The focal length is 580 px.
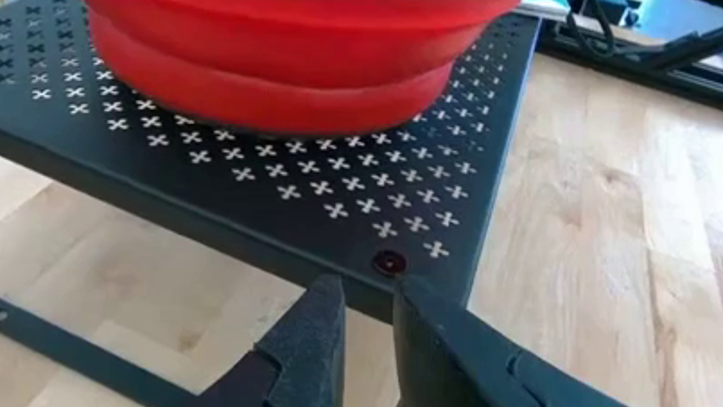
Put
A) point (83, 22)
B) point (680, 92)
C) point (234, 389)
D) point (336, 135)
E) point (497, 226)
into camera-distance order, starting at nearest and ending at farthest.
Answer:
point (234, 389) < point (336, 135) < point (83, 22) < point (497, 226) < point (680, 92)

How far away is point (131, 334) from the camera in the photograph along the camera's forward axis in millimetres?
282

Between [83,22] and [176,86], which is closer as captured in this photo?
[176,86]

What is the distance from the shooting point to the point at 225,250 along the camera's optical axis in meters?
0.164

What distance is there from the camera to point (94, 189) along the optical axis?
17.1 centimetres

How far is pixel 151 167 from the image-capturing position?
173 mm

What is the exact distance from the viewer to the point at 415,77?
0.588ft

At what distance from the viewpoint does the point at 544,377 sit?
0.070m

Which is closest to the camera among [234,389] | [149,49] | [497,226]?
[234,389]

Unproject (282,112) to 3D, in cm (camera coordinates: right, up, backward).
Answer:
(-2.4, 2.7, -17.3)

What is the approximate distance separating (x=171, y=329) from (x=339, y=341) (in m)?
0.233

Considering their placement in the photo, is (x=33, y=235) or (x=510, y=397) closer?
(x=510, y=397)

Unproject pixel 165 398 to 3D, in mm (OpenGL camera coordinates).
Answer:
(-89, -88, -256)

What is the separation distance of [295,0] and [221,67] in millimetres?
35

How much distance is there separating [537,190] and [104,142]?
0.352 m

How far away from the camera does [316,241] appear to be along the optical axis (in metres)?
0.164

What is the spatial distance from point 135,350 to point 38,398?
0.153ft

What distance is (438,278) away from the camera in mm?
163

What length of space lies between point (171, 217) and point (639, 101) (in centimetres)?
58.5

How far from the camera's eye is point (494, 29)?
0.319 meters

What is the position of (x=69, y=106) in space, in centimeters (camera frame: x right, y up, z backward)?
(-9.9, 3.3, -18.7)

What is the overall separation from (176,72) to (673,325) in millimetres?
337

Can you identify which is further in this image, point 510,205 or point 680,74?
point 680,74
